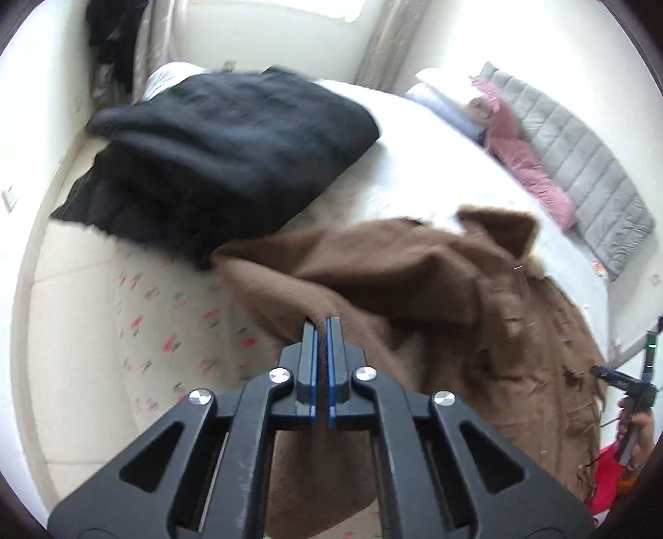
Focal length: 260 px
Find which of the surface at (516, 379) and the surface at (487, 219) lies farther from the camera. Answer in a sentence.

Measured from the camera, the farther of the surface at (516, 379) and the surface at (487, 219) is the surface at (487, 219).

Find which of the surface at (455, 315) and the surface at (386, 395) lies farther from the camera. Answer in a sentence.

Measured from the camera, the farther of the surface at (455, 315) and the surface at (386, 395) is the surface at (455, 315).

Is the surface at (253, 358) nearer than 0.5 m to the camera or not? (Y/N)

Y

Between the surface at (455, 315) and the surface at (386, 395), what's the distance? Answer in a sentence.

The vector from the surface at (455, 315) to the surface at (386, 395) has a length of 0.175 m.

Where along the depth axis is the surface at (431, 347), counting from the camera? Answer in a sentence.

The camera sees the surface at (431, 347) at a depth of 0.222 m.

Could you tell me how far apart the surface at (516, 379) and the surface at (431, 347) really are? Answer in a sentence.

A string stretched from the surface at (516, 379) to the surface at (431, 347) would measure 0.142 m.

